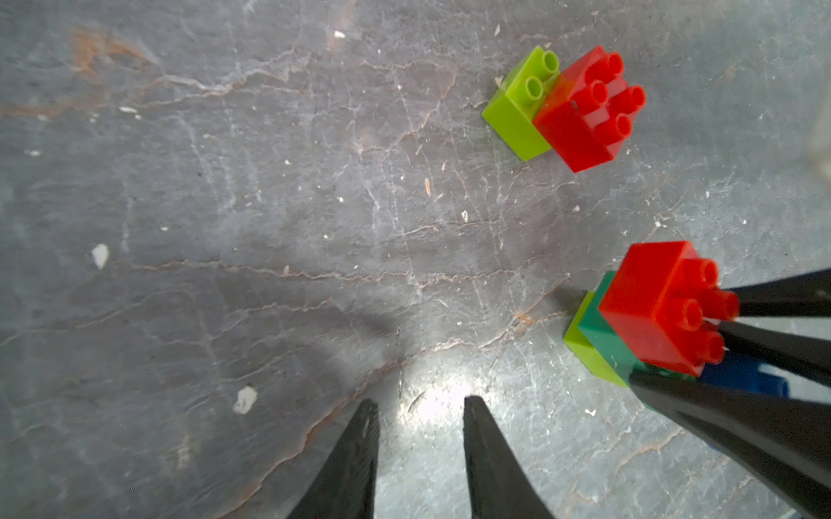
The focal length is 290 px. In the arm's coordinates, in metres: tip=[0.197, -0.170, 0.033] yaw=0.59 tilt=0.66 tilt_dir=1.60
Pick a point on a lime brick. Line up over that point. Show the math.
Lime brick: at (584, 346)
Spot straight below the gripper: (394, 390)
Offset right in the image ≈ 0.089 m
Offset up in the image ≈ 0.013 m
Image right, in the arm's axes = (cos(yaw), sin(yaw)) = (cos(0.59), sin(0.59)) = (0.831, 0.556)
Image up, in the arm's axes = (-sin(yaw), cos(yaw)) = (-0.556, 0.831)
Move = offset right * image right + offset up * image up = 0.089 * (0.831, 0.556) + 0.013 * (-0.556, 0.831) = (0.067, 0.060) m
Target = tip + move = (0.197, -0.170) + (0.067, 0.060) = (0.264, -0.110) m
Length of the move = sqrt(0.067^2 + 0.060^2) = 0.090 m
Lined up before moving (within 0.02 m)? 0.090 >= 0.02, so no
